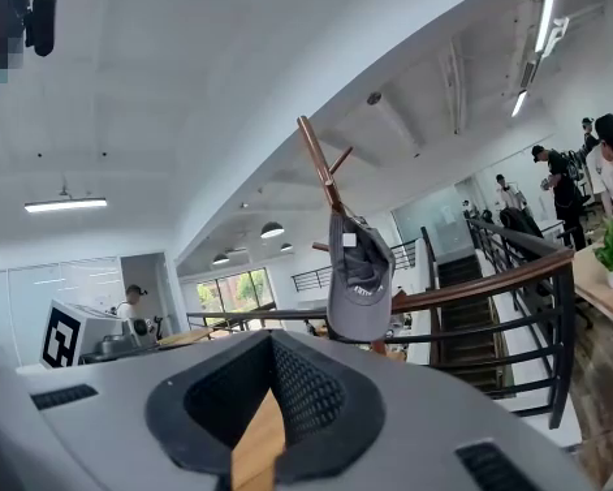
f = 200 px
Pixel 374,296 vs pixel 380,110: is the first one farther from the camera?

No.

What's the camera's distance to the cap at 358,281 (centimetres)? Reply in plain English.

The cap at 358,281 appears at a camera distance of 46cm.

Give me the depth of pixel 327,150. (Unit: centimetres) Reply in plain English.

Pixel 327,150 appears at a camera distance of 408cm.

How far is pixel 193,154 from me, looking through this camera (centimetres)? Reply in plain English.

The depth at pixel 193,154 is 245cm.

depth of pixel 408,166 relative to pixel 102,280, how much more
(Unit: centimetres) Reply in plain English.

With pixel 102,280 set to zero depth, pixel 408,166 sits at 267cm.

